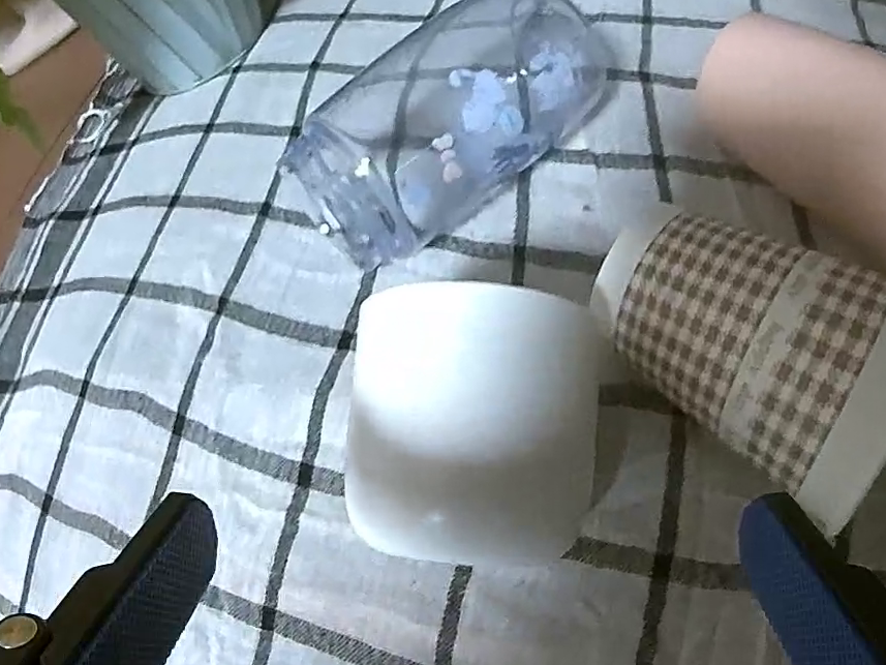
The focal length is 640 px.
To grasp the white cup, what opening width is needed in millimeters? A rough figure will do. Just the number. 63
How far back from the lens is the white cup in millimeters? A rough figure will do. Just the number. 142
